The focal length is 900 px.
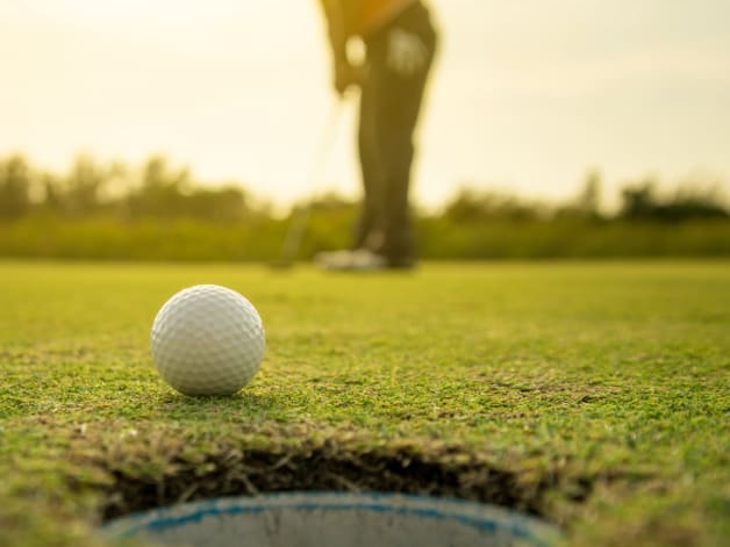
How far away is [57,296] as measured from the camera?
6435mm

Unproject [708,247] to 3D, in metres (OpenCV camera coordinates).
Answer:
(5.97, -0.44, 15.93)

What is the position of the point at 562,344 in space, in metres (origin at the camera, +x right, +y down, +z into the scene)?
(0.79, 0.29, 3.64)

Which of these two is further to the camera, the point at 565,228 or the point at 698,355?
the point at 565,228

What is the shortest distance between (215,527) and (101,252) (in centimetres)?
1472

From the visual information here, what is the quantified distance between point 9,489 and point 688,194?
67.4 feet

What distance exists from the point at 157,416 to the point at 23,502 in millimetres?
714

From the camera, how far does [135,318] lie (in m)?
4.85

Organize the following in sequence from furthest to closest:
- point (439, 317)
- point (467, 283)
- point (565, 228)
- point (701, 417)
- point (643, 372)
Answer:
point (565, 228) > point (467, 283) > point (439, 317) > point (643, 372) > point (701, 417)

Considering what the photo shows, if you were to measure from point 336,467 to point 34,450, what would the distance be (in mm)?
605

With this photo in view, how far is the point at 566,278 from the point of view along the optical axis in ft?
29.4

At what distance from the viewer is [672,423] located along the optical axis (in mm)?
2090

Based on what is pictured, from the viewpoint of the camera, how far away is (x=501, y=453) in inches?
70.9

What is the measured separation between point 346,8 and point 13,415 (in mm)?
7325

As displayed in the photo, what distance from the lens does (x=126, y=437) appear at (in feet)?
6.13

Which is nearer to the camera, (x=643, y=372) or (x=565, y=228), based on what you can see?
(x=643, y=372)

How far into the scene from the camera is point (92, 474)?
1.59m

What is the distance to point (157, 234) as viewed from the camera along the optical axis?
15.9 metres

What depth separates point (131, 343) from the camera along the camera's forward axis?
3.74 m

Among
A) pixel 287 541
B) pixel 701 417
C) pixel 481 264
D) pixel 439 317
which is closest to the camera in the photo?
pixel 287 541

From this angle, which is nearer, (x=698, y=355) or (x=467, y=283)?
(x=698, y=355)

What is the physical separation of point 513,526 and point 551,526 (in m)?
0.07

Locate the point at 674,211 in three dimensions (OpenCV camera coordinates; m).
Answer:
(6.77, -1.34, 20.03)
